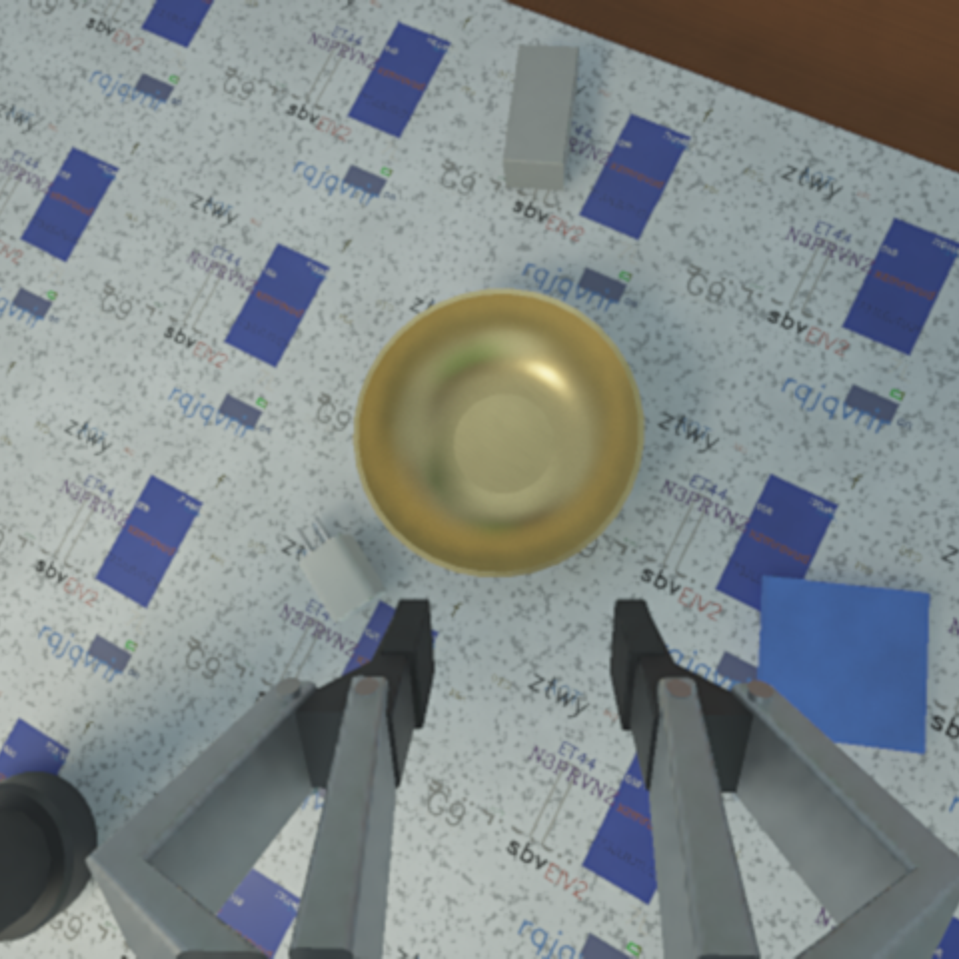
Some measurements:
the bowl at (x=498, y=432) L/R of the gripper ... left
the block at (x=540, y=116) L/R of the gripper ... right
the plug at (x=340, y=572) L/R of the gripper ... left
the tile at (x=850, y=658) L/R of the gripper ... right
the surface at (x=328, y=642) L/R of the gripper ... left
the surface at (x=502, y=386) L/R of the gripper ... left
